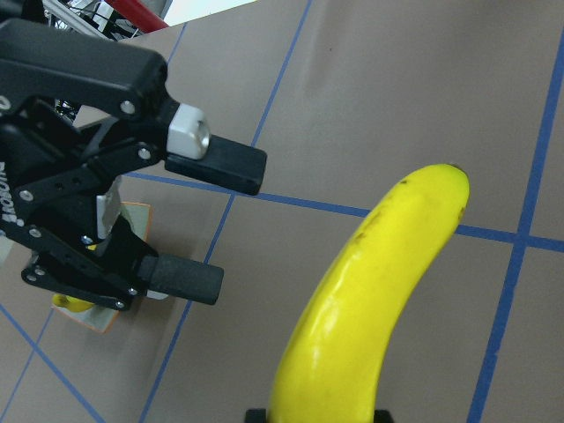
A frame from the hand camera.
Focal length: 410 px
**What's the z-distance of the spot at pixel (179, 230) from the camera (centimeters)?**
68.6

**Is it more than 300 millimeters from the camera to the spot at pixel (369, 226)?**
No

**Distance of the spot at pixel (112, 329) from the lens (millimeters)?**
698

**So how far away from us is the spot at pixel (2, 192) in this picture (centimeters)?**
17.6

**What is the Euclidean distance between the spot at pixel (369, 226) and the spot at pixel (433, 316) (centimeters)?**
28.1

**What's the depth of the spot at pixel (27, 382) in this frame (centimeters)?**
80.1

